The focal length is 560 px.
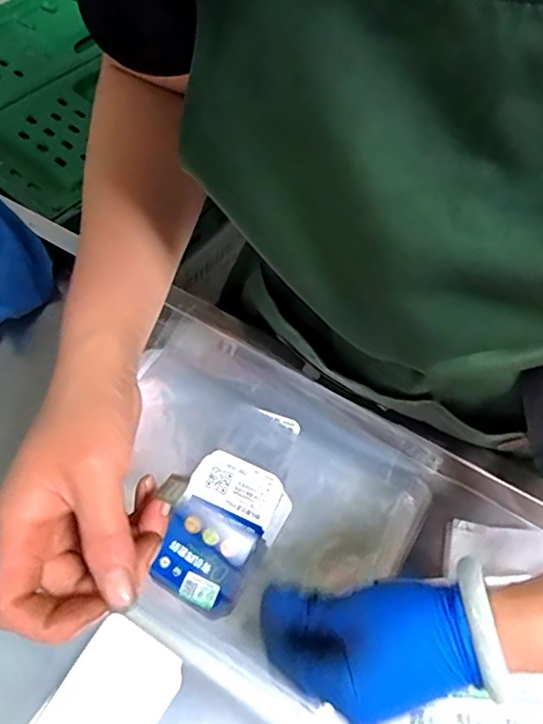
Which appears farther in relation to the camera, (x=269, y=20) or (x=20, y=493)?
(x=20, y=493)

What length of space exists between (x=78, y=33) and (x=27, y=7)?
3.76 inches

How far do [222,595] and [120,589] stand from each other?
172mm

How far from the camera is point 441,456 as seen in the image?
47.2 cm

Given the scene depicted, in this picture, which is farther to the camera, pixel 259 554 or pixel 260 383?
pixel 260 383

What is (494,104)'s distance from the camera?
0.576 ft

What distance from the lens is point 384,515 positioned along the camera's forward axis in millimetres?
456

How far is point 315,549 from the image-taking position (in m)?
0.438

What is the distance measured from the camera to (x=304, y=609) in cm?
34.6

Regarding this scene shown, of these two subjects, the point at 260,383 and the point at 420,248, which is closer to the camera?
the point at 420,248

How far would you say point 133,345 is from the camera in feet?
1.041

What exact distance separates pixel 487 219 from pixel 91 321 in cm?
20.2

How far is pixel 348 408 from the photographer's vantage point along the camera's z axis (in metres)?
0.493

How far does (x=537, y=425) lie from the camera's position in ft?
1.136

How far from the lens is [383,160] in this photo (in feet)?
0.655

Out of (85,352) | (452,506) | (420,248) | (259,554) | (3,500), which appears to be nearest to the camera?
(420,248)

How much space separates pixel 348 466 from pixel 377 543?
0.062m

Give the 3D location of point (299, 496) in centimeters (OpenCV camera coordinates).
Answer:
(2.1, 10.5, 45.3)

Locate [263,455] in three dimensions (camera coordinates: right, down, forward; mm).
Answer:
(-7, 76, 467)

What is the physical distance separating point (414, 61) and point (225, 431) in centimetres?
34.4

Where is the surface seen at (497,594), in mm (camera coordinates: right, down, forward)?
(120, 123, 313)

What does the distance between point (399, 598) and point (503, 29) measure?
0.286 metres

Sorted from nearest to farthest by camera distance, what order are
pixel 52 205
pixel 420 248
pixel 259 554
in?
pixel 420 248 → pixel 259 554 → pixel 52 205
